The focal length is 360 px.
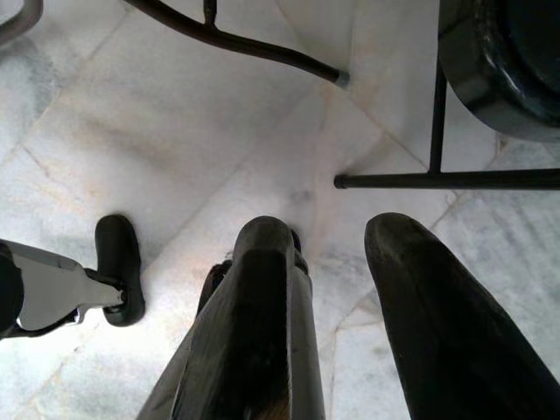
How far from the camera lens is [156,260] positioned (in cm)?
61.9

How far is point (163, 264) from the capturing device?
61.9cm

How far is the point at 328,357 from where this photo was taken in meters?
0.628

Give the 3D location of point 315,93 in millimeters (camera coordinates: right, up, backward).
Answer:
(58, 193, -602)

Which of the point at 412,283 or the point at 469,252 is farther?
the point at 469,252

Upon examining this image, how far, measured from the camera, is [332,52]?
596mm

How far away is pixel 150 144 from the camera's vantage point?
60.9 cm

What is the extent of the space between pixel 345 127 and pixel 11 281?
0.499 metres

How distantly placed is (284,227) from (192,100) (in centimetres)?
55.5

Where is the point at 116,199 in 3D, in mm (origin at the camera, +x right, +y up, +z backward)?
(-287, 13, -615)

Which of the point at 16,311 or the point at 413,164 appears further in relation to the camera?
the point at 413,164

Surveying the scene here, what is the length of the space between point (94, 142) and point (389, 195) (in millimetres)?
522

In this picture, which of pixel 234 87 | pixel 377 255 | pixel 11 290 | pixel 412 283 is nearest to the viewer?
pixel 412 283

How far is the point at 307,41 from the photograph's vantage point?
0.595 metres

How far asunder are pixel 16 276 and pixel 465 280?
358mm

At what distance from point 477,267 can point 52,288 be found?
2.109 ft

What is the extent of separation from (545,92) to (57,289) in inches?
17.94

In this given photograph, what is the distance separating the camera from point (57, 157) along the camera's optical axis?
0.614m

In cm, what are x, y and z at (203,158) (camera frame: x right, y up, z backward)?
(-13.4, 8.3, -61.0)

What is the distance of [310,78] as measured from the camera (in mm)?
601

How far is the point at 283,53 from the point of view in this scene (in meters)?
0.591

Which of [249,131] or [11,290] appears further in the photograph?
[249,131]

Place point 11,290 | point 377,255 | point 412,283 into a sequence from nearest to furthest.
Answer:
point 412,283
point 377,255
point 11,290
